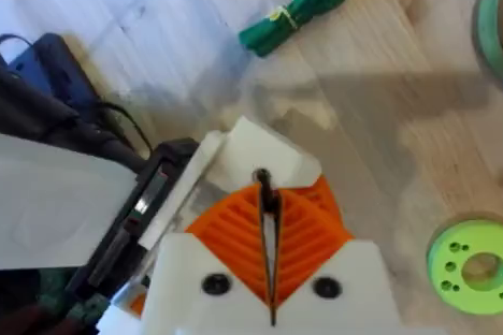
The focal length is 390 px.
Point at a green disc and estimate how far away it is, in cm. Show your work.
Location: (477, 238)
Opposite edges: (483, 220), (483, 314)
Apparent size = 314 - 220 = 94 px
True size: about 8.9 cm
Distance = focal length * true size / apparent size = 390 * 8.9 / 94 = 36.9 cm
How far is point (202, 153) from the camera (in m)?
0.20
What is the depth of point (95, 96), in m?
0.40
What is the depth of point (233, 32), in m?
0.36
